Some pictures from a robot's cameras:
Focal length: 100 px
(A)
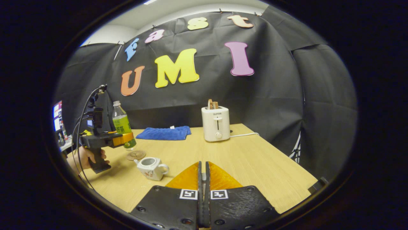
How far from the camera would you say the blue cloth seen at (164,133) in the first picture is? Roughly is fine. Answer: roughly 23 inches
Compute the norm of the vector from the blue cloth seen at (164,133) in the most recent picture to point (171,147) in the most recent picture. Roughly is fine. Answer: roughly 8 inches
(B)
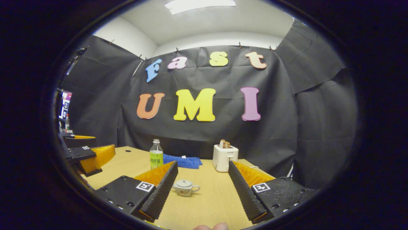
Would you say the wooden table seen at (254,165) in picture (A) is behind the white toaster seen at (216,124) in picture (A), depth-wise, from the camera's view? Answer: no
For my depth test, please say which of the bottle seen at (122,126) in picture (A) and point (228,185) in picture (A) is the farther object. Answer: the bottle seen at (122,126) in picture (A)
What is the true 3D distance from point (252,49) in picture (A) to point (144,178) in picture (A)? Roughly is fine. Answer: roughly 37 inches
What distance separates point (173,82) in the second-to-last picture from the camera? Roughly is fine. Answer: roughly 26 inches
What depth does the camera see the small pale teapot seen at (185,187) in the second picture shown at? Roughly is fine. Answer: roughly 10 inches
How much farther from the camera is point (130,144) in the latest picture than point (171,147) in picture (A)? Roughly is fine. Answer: 17 inches
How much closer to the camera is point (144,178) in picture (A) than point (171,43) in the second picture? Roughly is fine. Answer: 49 inches
